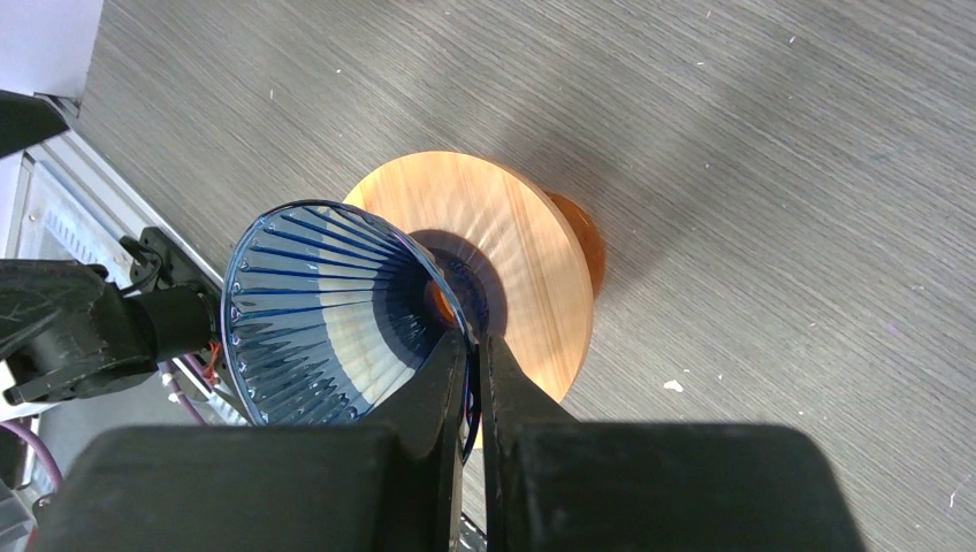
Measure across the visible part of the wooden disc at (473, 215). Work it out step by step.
Physical size ≈ 9.3 cm
Edge pixels: (409, 154), (592, 328)
Size in the image = √((592 − 409)² + (328 − 154)²) = 253 px
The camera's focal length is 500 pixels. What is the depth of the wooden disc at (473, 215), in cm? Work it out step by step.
Depth = focal length × physical size / size in the image = 500 × 9.3 / 253 = 18.4 cm
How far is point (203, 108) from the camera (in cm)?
42.4
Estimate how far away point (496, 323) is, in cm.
18.6
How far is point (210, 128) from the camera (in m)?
0.425
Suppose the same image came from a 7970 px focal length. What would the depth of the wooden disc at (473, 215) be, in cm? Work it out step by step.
Depth = focal length × physical size / size in the image = 7970 × 9.3 / 253 = 293.0 cm
